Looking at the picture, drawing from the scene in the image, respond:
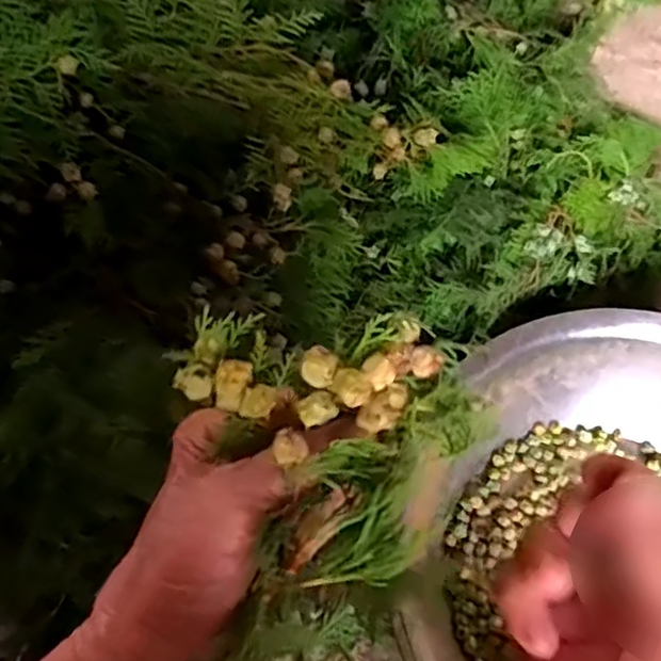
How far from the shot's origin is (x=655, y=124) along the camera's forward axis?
842mm

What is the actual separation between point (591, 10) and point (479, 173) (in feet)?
0.857

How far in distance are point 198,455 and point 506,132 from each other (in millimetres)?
519

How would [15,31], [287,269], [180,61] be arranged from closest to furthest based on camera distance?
[15,31]
[180,61]
[287,269]

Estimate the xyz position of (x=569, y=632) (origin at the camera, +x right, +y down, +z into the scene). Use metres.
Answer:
(0.085, 0.107, 0.244)

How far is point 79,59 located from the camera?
464 millimetres

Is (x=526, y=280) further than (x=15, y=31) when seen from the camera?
Yes

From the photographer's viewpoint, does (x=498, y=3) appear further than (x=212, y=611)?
Yes

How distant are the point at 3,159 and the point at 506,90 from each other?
0.442 metres

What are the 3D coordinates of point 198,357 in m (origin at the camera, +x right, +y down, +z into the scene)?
(-0.047, 0.010, 0.246)

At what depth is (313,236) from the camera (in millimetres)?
555

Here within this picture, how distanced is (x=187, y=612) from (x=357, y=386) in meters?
0.098

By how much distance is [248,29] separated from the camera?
0.511 m

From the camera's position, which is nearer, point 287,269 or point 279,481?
point 279,481

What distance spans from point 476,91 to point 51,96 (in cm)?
37.1

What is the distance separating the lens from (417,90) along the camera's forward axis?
654mm

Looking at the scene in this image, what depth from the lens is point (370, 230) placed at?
26.73 inches

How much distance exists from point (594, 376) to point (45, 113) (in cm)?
56.9

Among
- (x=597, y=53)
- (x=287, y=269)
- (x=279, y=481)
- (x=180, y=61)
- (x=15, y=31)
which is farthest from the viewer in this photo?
(x=597, y=53)

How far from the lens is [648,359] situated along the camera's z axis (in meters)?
0.691

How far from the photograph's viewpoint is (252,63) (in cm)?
52.8

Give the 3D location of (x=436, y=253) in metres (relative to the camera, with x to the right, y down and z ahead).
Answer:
(0.105, -0.077, 0.682)

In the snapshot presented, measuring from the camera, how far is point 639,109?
0.830 m
